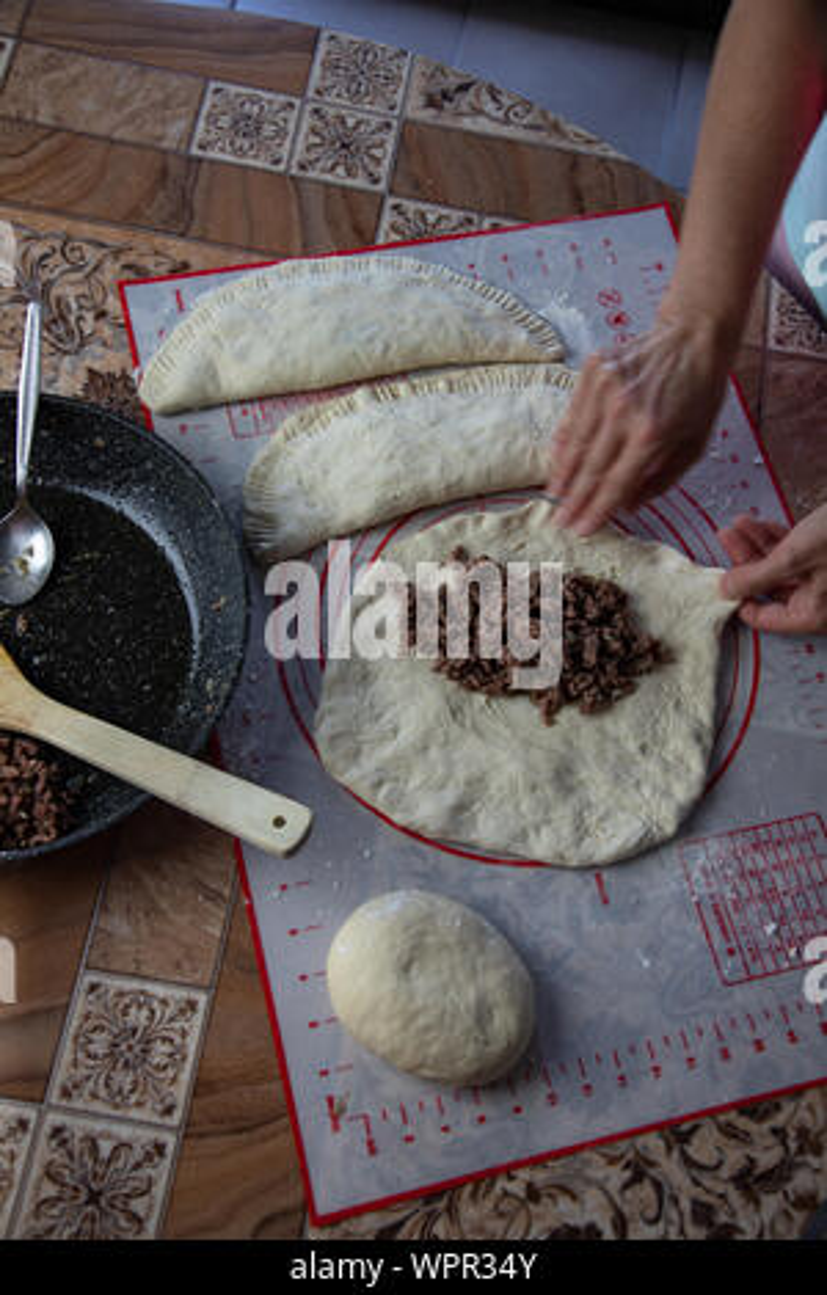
<question>The ground meat mound at (583,646) to the dough at (334,329), how far?
A) 11.8 cm
B) 44.1 cm
C) 18.3 cm
D) 28.4 cm</question>
<answer>D) 28.4 cm</answer>
<question>How far off is point (175,362) from whoever took this picture?
A) 105.5 cm
B) 199.6 cm
C) 713.8 cm
D) 377.4 cm</question>
<answer>A) 105.5 cm</answer>
<question>Quick one: depth of the ground meat mound at (583,646)?
A) 188.4 cm
B) 692.1 cm
C) 98.3 cm
D) 361.1 cm</question>
<answer>C) 98.3 cm</answer>
<question>Distance of the dough at (334,329) from the lens?
A) 167.4 cm
B) 107.2 cm
C) 261.6 cm</question>
<answer>B) 107.2 cm</answer>
<question>Guess how far point (235,53) is from the lens.
A) 538.6 cm
B) 249.0 cm
C) 115.1 cm
D) 53.2 cm</question>
<answer>C) 115.1 cm</answer>
